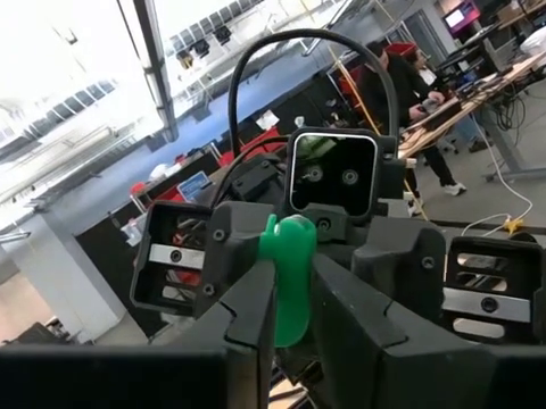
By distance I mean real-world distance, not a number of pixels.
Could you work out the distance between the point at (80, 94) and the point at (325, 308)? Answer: 4.32m
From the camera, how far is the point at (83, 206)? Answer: 4.34m
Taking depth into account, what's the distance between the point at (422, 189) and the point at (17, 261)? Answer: 4.61m
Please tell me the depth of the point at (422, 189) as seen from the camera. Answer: 3.70m
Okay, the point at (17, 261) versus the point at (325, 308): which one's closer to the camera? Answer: the point at (325, 308)
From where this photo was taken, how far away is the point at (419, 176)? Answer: 3.99m
